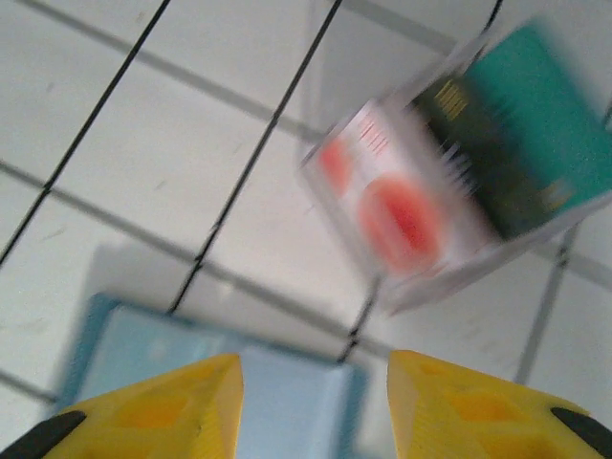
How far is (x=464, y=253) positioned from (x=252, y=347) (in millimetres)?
123

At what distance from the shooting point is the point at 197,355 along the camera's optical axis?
21.0cm

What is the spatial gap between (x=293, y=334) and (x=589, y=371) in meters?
0.18

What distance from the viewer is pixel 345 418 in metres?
0.21

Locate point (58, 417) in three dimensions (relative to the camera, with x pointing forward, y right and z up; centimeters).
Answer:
(6.4, -4.2, -3.1)

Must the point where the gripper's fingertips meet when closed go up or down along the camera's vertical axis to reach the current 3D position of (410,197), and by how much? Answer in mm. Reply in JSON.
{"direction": "up", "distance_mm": 52}

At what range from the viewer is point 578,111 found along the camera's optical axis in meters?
0.17

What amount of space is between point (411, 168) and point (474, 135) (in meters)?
0.04

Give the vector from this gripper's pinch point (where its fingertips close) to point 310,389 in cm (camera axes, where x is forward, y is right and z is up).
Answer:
(11.7, 0.0, -5.3)

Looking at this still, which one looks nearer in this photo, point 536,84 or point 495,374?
point 536,84

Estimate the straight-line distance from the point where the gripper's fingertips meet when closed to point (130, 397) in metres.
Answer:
0.04

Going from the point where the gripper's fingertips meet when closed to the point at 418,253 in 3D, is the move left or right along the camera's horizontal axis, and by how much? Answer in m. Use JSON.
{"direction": "right", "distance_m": 0.055}

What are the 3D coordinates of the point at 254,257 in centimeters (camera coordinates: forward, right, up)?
(22.1, -3.0, -1.4)

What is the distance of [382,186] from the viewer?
19.2cm

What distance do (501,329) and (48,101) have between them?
1.005 feet

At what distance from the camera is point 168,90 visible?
235mm

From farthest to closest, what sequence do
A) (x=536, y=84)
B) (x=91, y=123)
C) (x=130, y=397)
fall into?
1. (x=91, y=123)
2. (x=536, y=84)
3. (x=130, y=397)

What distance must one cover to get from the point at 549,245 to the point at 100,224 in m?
0.27

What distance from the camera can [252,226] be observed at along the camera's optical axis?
0.735ft

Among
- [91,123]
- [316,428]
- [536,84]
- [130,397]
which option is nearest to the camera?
[130,397]

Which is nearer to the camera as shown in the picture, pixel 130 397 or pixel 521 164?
pixel 130 397

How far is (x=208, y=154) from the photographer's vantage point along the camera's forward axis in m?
0.23

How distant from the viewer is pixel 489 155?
0.18 metres

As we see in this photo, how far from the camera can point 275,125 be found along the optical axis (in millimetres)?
235

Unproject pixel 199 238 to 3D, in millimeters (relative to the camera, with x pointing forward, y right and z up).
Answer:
(221, -62, -3)

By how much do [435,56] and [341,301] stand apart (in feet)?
0.57
